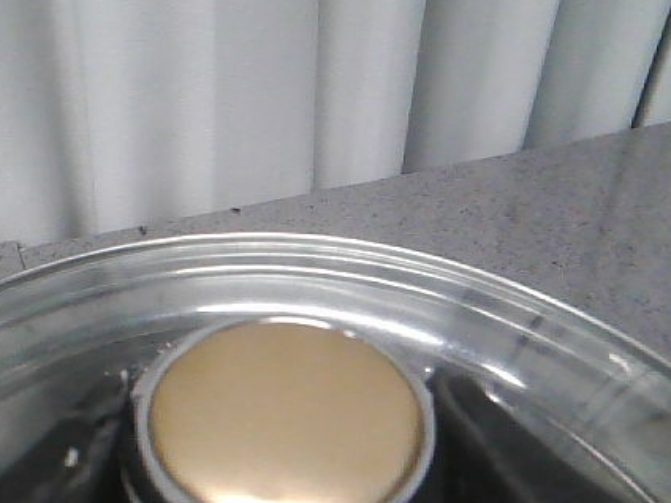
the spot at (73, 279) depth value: 21 centimeters.
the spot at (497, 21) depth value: 56 centimeters.
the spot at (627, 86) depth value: 65 centimeters.
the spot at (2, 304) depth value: 20 centimeters.
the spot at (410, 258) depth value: 23 centimeters.
